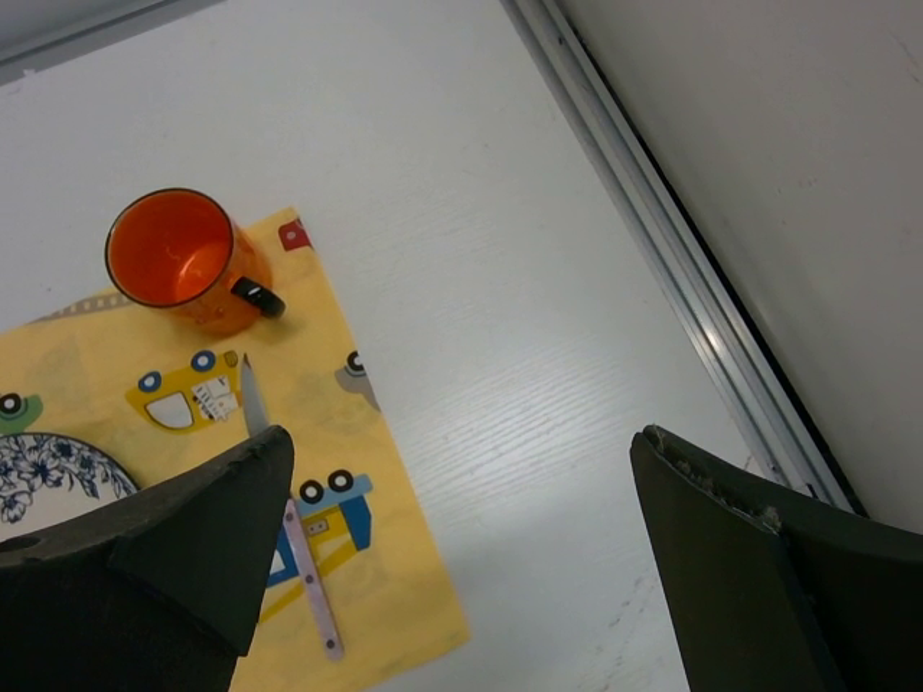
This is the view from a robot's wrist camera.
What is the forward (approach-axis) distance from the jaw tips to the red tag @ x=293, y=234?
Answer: About 29.9 cm along the axis.
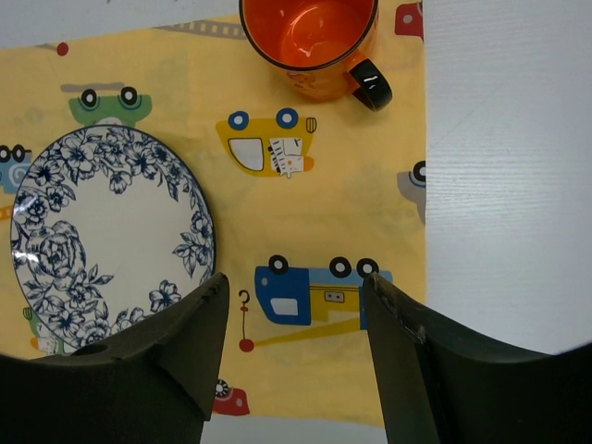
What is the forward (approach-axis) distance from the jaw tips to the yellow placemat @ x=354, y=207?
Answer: About 13.0 cm along the axis.
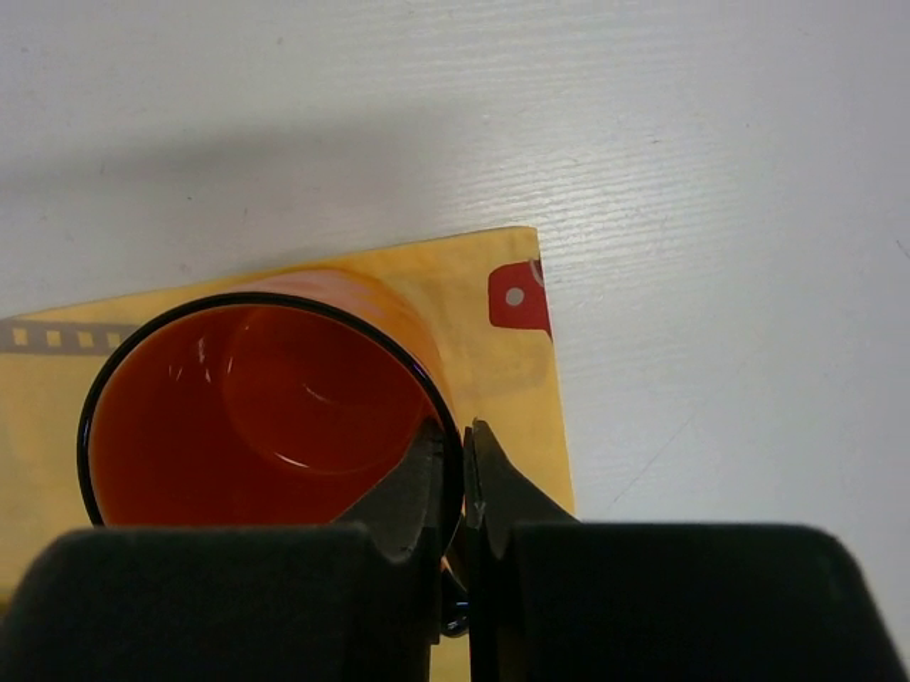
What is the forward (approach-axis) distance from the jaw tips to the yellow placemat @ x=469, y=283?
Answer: About 7.0 cm along the axis.
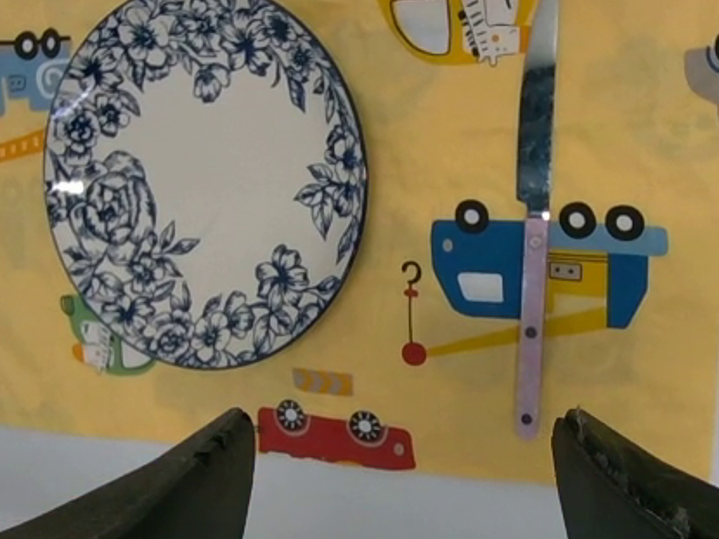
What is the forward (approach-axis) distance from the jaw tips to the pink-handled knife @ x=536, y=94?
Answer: About 22.1 cm along the axis.
